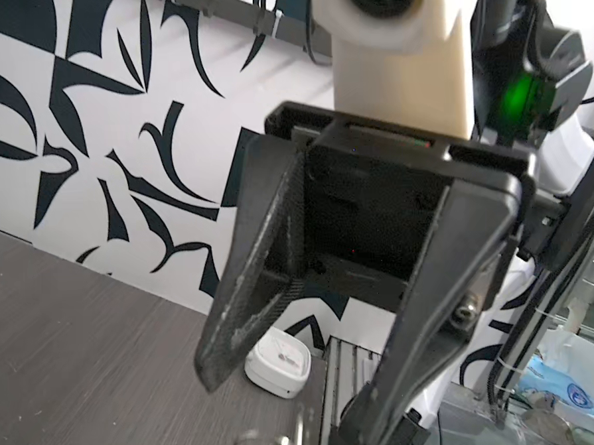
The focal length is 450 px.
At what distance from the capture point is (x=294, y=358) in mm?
659

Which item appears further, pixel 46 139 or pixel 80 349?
pixel 46 139

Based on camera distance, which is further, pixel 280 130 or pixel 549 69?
pixel 549 69

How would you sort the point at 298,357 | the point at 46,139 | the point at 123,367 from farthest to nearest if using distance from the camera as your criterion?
1. the point at 46,139
2. the point at 298,357
3. the point at 123,367

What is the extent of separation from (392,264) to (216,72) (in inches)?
23.66

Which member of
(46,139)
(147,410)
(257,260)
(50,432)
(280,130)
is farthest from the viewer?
(46,139)

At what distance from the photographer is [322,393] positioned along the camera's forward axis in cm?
66.2

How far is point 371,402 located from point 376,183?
0.070m

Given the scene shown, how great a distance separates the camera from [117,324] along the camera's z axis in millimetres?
652

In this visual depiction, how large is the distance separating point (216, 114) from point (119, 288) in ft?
1.026

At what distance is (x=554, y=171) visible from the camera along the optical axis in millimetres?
261

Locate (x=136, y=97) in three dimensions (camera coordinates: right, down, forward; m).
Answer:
(-0.265, -0.192, 0.731)

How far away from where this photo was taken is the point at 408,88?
0.147 metres

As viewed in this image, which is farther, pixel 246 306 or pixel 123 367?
pixel 123 367

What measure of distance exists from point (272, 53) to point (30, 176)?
1.591ft

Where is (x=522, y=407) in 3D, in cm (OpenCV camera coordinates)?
(38.9, 30.0, 77.1)

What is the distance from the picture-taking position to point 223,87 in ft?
2.326

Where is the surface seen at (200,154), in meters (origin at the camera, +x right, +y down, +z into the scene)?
(-0.161, -0.106, 0.745)

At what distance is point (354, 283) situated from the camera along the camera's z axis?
0.182 meters

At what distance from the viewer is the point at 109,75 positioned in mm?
727

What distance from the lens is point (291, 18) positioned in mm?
652

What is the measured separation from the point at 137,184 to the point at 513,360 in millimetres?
697

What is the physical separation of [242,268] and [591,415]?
783 mm
